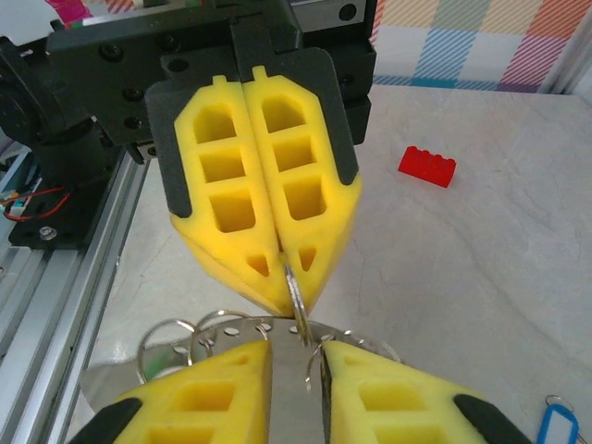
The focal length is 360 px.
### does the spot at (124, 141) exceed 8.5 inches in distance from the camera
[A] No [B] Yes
A

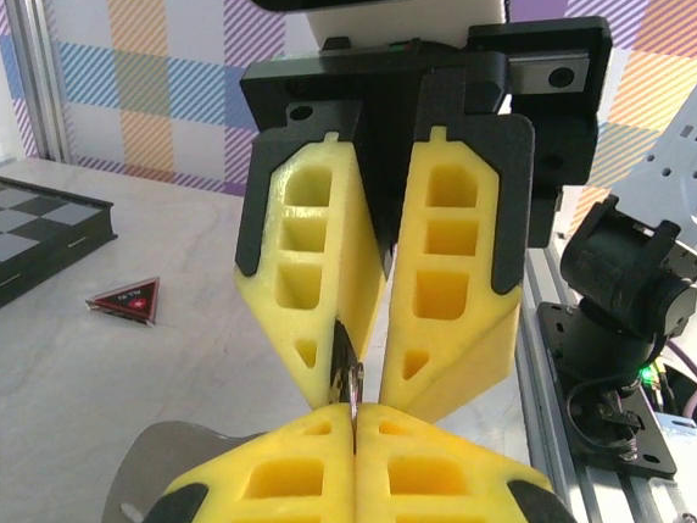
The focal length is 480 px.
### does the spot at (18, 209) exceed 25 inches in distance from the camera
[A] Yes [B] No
B

